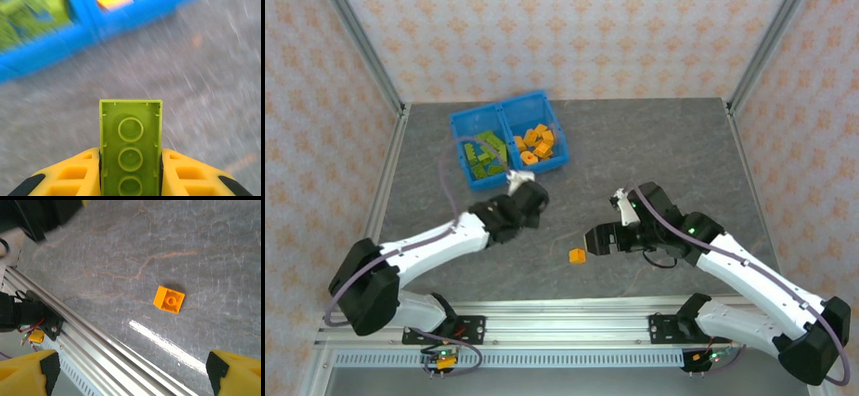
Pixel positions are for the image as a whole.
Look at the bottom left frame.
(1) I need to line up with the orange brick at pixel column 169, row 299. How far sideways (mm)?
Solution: 54 millimeters right.
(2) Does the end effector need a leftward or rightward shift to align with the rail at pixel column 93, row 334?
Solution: Left.
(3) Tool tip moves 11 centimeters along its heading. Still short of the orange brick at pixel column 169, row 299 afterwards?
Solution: Yes.
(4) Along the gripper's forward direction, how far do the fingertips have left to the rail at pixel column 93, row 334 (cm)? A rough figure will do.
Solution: 21 centimeters.
